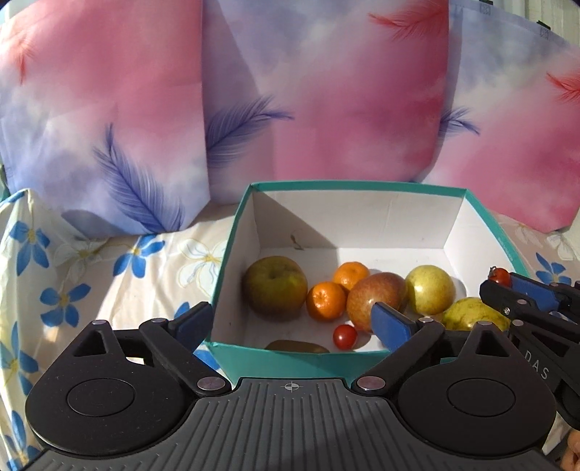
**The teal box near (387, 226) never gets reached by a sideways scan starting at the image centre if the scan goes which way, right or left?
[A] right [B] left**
[B] left

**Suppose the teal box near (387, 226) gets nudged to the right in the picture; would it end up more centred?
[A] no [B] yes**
[A] no

